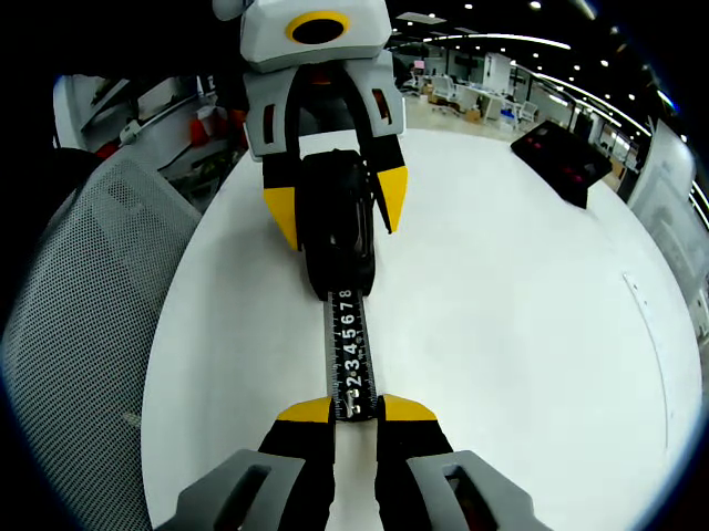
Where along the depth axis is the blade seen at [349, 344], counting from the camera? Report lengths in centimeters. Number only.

13.3

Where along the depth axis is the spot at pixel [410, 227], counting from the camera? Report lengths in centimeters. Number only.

20.8

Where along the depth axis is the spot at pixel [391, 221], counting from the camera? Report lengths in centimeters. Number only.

15.9

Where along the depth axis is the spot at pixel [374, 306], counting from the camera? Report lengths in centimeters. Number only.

16.0

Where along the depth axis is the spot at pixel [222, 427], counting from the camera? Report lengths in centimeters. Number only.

10.9

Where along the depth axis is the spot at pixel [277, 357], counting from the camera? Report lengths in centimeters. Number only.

14.1

